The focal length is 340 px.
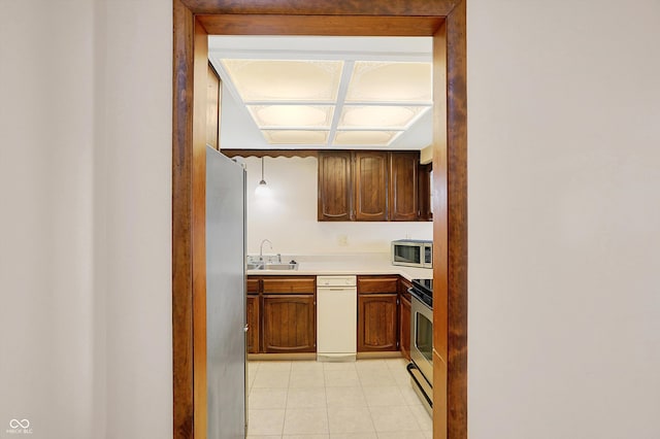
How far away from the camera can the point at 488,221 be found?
0.99 metres

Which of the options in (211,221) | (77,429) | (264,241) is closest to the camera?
(77,429)

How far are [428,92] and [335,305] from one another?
229cm

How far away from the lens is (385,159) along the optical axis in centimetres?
394

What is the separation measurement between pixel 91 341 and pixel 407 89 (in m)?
1.93

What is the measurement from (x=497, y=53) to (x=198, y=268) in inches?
42.7

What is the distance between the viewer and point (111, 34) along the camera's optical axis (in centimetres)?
95

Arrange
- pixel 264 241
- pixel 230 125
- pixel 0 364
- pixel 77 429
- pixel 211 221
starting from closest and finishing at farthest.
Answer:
pixel 0 364 < pixel 77 429 < pixel 211 221 < pixel 230 125 < pixel 264 241

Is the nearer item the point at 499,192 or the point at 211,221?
the point at 499,192

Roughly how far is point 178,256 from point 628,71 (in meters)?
1.41

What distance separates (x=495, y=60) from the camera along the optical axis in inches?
38.8

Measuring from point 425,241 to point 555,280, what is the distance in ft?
8.80

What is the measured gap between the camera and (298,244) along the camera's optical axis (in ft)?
13.9

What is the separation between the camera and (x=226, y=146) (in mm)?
3758

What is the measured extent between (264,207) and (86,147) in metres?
3.33

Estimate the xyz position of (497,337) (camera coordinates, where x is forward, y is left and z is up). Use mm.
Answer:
(984, -490, -345)

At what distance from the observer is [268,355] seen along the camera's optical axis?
3.50 metres

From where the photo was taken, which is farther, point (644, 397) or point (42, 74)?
point (644, 397)

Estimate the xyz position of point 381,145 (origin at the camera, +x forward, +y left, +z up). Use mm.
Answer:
(3686, -559, 807)

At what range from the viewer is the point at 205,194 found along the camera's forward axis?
1.08 m

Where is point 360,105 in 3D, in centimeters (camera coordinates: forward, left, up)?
(227, -21, 77)

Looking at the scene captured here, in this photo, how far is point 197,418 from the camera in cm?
97

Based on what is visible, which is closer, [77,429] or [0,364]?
[0,364]
